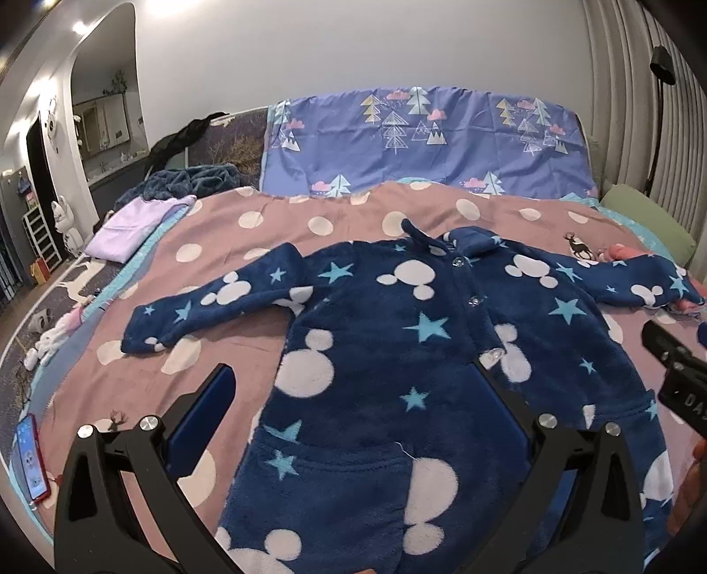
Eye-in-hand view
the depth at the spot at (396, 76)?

About 913 mm.

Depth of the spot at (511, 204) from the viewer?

About 662 mm.

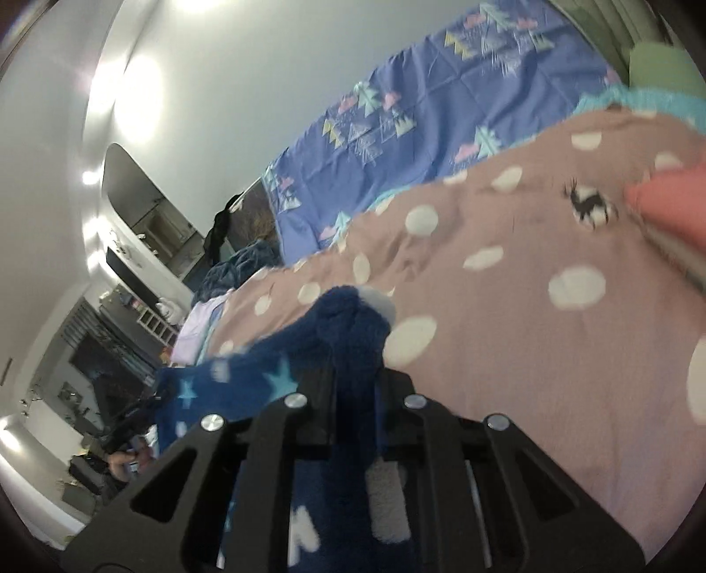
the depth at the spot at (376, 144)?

About 864 mm.

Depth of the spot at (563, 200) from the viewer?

About 320 mm.

